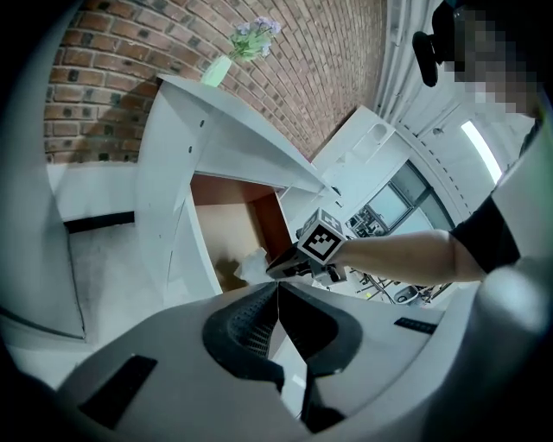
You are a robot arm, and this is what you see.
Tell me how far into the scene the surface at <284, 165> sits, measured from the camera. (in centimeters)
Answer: 28.5
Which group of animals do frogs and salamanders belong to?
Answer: Frogs and salamanders are amphibians.
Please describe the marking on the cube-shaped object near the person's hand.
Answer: It bears a black-and-white square marker with a blocky, pixel-like pattern.
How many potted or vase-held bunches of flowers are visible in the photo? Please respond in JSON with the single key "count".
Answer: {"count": 1}
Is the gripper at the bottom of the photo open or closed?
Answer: The gripper appears closed, as the tips of its two dark fingers meet.
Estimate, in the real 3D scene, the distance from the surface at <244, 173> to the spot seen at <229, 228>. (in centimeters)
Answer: 18.9
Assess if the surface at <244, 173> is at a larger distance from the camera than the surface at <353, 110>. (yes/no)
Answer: No
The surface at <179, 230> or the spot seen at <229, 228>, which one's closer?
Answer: surface at <179, 230>
